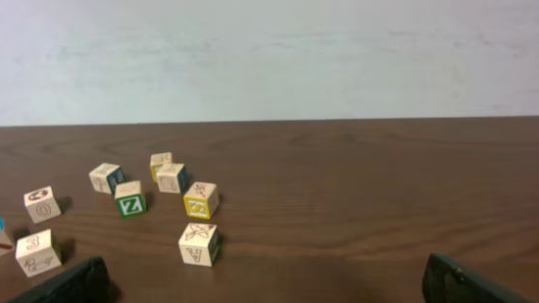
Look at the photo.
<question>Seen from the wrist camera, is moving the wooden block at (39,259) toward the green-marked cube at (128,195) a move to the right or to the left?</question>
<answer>right</answer>
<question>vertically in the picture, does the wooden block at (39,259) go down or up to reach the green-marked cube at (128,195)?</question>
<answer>up</answer>
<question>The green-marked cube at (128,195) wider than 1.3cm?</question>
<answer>yes</answer>
